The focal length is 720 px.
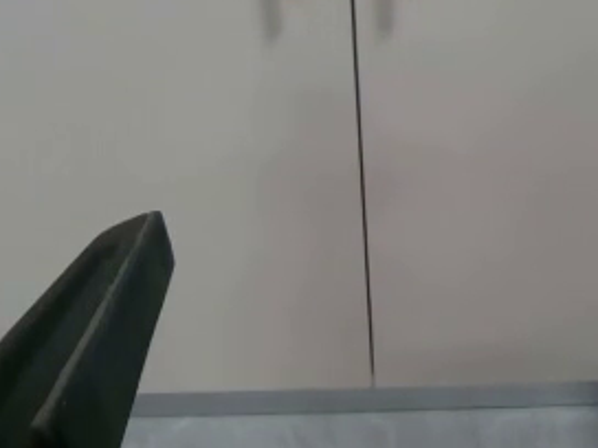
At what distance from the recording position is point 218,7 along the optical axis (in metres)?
0.55

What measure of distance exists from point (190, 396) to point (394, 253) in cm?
38.1

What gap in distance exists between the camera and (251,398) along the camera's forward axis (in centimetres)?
93.0

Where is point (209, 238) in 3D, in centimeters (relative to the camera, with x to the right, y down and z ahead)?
(-8.0, 1.4, 68.6)

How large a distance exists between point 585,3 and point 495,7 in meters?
0.07

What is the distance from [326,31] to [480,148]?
166mm

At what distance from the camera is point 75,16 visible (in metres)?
0.56

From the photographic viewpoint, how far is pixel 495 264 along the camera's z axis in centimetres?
69.2

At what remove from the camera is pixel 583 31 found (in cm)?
53.2

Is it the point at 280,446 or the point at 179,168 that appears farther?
the point at 280,446

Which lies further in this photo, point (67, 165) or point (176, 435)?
point (176, 435)

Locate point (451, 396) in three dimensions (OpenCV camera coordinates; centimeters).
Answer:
(20.1, 22.5, 90.8)

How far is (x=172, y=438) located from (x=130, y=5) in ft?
1.91

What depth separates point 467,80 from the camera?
567mm

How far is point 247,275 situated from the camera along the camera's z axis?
71.6 cm

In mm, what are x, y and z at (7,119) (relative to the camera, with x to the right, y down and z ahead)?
(-231, -83, 615)

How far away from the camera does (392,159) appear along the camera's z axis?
620mm

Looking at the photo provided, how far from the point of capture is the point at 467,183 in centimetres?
63.1

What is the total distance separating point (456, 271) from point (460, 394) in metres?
0.27

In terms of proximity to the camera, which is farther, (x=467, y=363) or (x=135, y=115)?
(x=467, y=363)

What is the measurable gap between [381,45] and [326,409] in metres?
0.54
